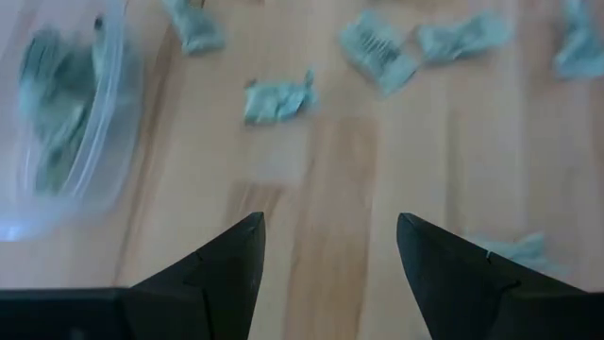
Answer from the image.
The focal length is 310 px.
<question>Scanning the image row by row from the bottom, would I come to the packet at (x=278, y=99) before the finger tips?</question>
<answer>no</answer>
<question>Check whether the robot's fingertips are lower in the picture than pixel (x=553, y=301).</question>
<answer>no</answer>
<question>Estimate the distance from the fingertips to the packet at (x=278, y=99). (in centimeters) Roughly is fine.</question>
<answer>about 11cm</answer>
